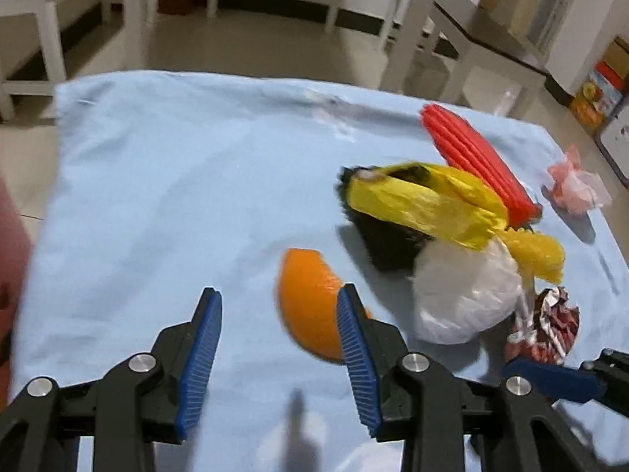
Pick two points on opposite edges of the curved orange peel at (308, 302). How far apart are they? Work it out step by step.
Real span ~ 5.4 cm
Edge pixels: (308, 352), (309, 249)
Apparent span = sqrt((309 - 308)**2 + (352 - 249)**2) = 103 px
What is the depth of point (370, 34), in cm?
173.8
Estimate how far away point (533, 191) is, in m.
0.289
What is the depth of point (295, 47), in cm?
147.1
